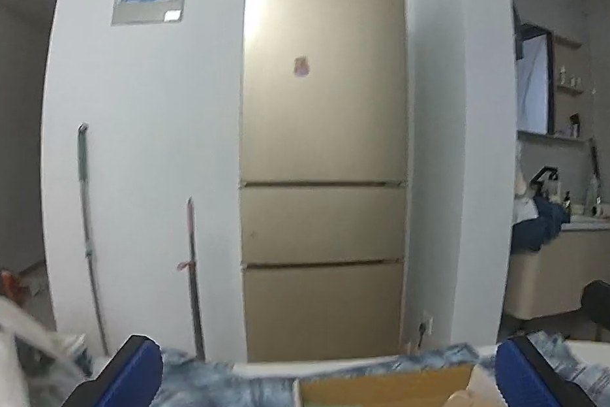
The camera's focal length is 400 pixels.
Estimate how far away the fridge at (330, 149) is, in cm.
123.6
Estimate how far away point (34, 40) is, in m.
2.797
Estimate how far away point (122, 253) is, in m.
1.572
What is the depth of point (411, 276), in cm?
183.7
